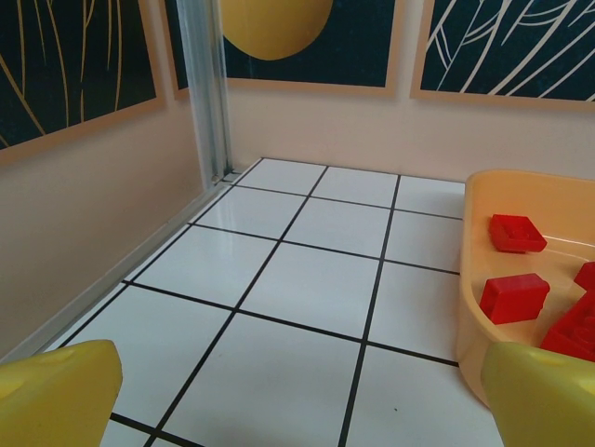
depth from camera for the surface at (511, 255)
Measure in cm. 33.6 centimetres
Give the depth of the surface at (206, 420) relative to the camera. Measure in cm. 20.9 centimetres
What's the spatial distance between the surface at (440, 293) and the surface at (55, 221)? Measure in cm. 33.4 centimetres
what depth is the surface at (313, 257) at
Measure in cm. 34.1 centimetres
